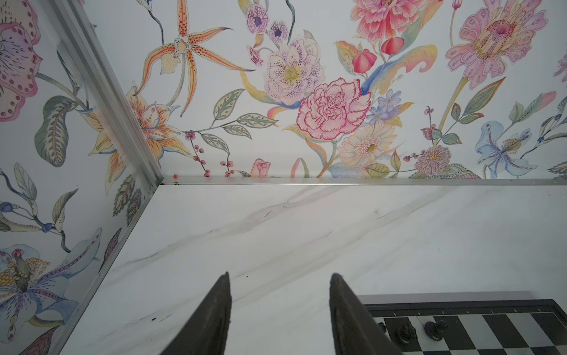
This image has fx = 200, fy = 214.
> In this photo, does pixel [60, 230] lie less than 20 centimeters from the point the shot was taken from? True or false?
false
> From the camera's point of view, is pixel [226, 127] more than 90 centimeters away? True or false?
false
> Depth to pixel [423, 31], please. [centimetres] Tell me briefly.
Depth: 35.6 centimeters.
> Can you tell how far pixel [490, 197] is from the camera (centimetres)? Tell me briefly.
It's 47.2 centimeters away.
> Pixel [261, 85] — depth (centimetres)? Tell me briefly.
Roughly 40.3 centimeters from the viewpoint.
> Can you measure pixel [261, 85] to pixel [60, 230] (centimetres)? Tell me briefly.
I get 41.1 centimeters.
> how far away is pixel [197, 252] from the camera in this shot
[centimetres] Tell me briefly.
36.5 centimeters, roughly.
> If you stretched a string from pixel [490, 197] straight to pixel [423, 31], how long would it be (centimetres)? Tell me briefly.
~39.5 centimeters
